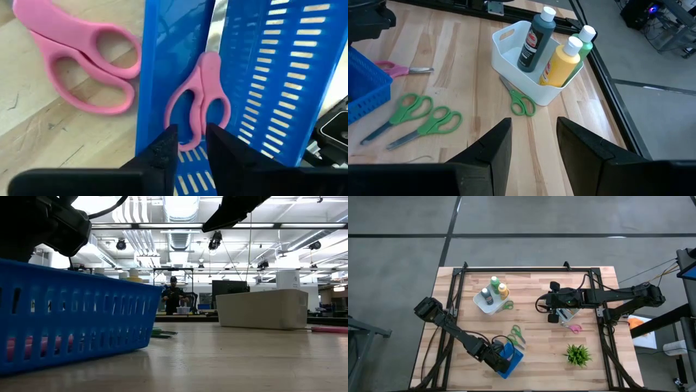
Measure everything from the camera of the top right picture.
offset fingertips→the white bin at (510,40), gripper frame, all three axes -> 3.6 cm left, 3.4 cm up and 39.2 cm forward
